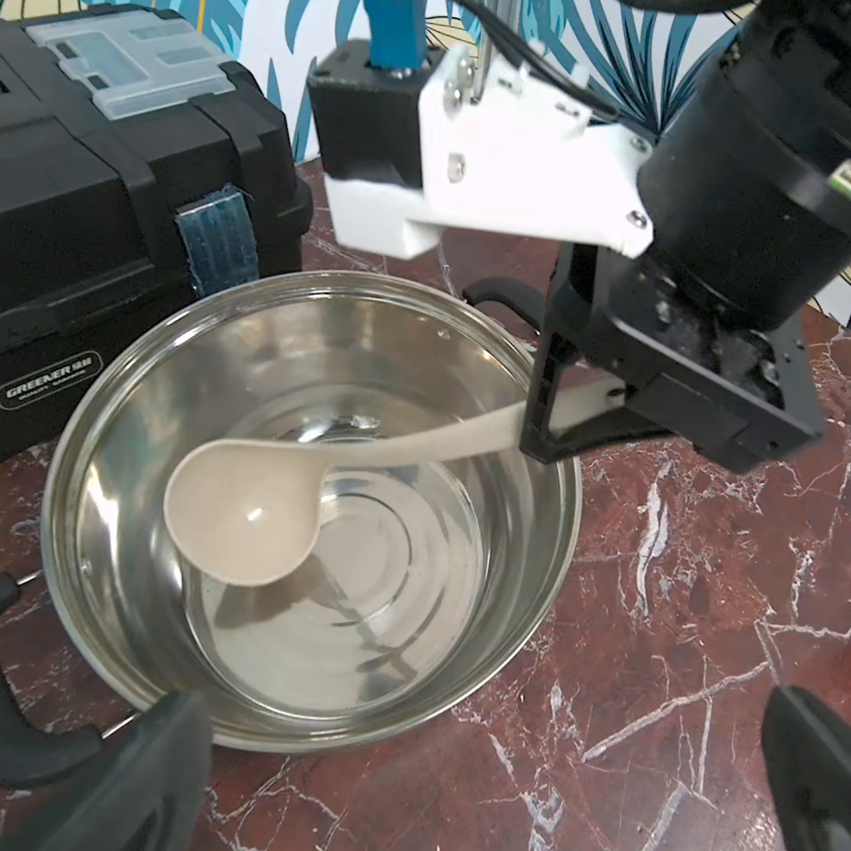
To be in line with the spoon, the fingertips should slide 14.2 cm left.
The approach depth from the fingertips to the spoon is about 21.3 cm.
